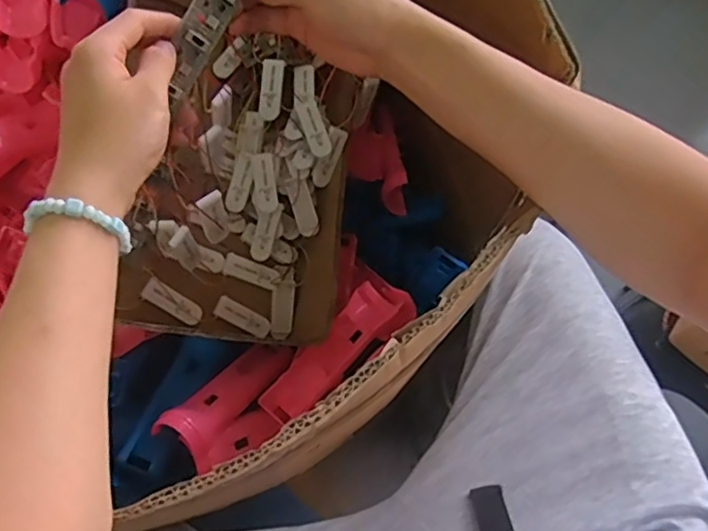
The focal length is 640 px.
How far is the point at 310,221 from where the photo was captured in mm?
620

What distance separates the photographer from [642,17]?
4.874 feet

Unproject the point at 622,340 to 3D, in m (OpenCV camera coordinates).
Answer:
(0.242, 0.068, 0.597)

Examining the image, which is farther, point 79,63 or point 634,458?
point 634,458

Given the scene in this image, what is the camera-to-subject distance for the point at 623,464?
514 mm

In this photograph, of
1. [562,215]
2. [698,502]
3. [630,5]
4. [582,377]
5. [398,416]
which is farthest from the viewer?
[630,5]

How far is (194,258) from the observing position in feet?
1.829

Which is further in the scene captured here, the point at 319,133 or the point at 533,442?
the point at 319,133

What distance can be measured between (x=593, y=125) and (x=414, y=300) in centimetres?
28.0

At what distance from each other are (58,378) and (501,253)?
252mm

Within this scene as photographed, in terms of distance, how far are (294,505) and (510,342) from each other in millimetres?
623

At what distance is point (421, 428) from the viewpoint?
943mm

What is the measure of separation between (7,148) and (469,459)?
0.510m

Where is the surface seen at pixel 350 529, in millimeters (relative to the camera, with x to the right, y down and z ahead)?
(-3, 214, 520)

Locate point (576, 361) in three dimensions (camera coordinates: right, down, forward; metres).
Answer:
(0.194, 0.084, 0.575)

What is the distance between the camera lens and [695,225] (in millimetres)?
366

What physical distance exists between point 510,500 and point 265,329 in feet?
0.885

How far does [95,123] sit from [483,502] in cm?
38.8

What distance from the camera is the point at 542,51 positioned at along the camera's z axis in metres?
0.454

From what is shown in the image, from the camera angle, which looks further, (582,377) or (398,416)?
(398,416)

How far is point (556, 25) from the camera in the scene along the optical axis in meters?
0.447

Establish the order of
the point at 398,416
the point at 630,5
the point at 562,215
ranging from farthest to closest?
the point at 630,5, the point at 398,416, the point at 562,215

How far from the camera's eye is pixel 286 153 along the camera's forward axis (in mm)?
621
